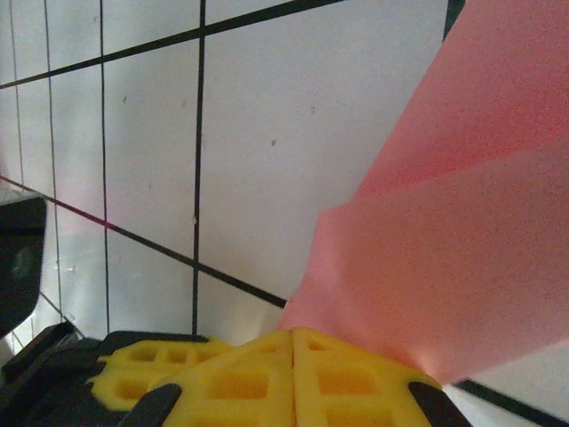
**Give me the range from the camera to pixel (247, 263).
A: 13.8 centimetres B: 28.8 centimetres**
A

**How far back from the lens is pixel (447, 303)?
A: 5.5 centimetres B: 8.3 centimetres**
B

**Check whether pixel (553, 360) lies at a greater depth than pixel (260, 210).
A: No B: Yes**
A

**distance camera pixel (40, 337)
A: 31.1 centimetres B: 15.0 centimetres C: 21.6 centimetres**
B

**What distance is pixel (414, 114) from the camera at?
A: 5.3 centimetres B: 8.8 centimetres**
B

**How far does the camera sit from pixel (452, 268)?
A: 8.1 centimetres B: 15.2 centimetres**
A

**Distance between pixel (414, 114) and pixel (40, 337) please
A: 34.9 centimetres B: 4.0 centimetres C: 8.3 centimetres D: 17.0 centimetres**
D

